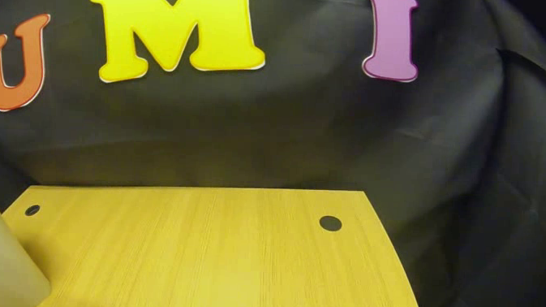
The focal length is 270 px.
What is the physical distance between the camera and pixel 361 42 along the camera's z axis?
0.497 metres

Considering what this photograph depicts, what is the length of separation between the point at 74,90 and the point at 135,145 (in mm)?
226

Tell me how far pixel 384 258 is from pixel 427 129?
0.376 meters

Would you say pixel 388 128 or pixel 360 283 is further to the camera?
pixel 388 128

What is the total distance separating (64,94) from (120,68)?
16.9cm

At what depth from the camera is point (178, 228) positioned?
1.653 ft

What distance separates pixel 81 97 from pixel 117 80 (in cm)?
10.7

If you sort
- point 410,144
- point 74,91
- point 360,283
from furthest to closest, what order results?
point 410,144, point 74,91, point 360,283

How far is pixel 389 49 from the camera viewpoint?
1.649 feet

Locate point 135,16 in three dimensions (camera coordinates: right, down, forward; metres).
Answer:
(-0.250, -0.349, 0.423)

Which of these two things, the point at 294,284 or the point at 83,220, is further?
the point at 83,220

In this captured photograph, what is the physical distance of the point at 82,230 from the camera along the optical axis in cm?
45.2

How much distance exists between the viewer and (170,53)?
1.545ft

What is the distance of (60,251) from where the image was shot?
380 mm

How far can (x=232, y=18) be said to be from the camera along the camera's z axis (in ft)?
1.499

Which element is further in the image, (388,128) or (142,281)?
(388,128)

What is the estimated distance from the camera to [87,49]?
43.4cm

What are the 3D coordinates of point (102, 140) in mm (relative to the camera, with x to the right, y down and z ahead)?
(-403, -54, 535)

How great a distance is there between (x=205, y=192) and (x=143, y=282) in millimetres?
313

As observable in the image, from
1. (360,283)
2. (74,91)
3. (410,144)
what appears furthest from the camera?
(410,144)

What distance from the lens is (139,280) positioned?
1.189 ft

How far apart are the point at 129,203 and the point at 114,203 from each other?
0.139ft

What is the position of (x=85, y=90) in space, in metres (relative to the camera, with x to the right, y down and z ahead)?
(-0.407, -0.193, 0.472)
